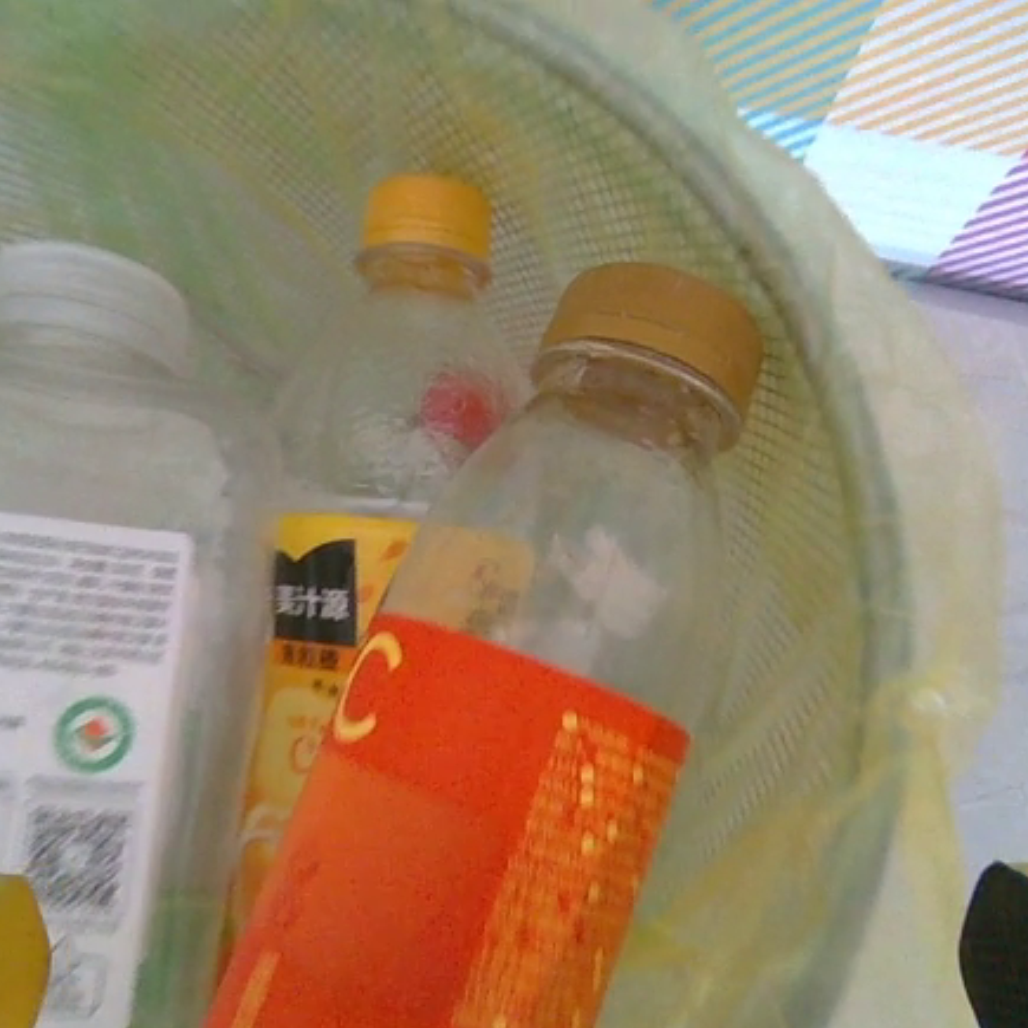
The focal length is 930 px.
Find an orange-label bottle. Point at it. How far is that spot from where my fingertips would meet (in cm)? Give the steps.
Where the fingertips would meet: pixel (504, 918), depth ≈ 9.3 cm
Orange-label bottle: pixel (424, 955), depth ≈ 12.5 cm
Ahead = object depth − fingertip depth = 12.5 − 9.3 = 3.2 cm
Right of the fingertips ≈ -1.0 cm
Down from the fingertips ≈ 1.7 cm
Distance = √(ahead² + right² + down²) = √(3.2² + (-1.0)² + 1.7²) = 3.8 cm
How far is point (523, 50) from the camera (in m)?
0.18
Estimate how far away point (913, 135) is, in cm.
40.2
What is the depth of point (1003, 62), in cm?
36.0
